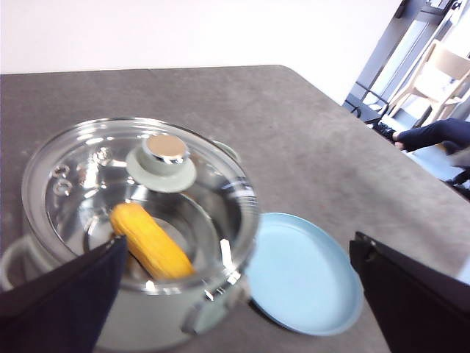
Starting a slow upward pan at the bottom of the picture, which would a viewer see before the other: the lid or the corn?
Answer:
the corn
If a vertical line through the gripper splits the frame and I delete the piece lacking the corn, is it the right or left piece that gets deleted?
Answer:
right
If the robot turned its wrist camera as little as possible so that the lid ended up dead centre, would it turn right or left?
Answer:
left
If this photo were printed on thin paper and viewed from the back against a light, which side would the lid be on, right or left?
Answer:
right
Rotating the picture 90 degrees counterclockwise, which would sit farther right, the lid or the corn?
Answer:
the corn
